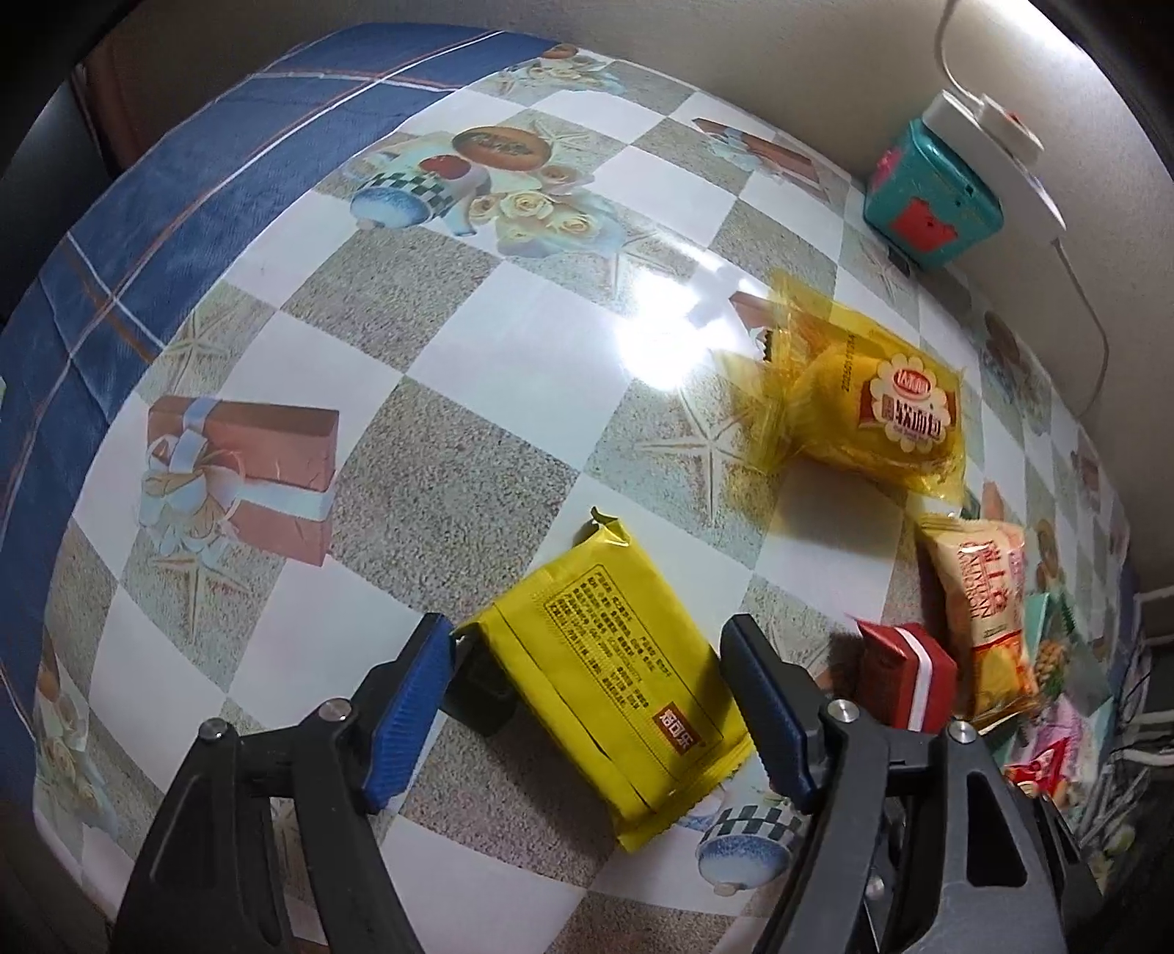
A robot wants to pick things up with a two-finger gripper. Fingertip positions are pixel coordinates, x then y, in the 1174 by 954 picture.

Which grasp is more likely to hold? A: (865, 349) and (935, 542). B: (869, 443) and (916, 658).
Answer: A

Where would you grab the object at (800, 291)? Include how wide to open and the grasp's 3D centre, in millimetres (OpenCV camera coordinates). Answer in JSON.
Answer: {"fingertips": [[744, 283], [847, 494]], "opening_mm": 90, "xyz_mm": [78, -45, 148]}

